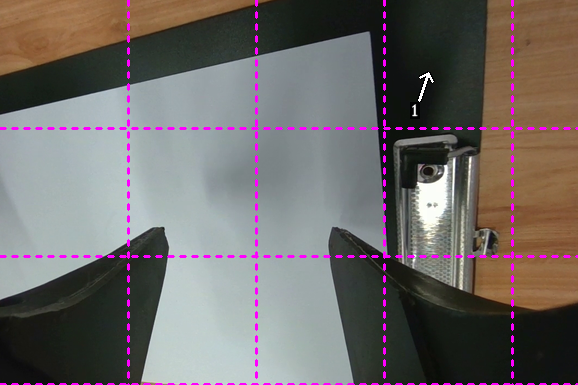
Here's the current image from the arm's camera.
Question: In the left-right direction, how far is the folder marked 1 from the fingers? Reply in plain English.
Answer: Estimate: 6.6 cm to the right.

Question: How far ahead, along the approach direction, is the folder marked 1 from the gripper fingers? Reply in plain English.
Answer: Roughly 3.2 cm ahead of the tips.

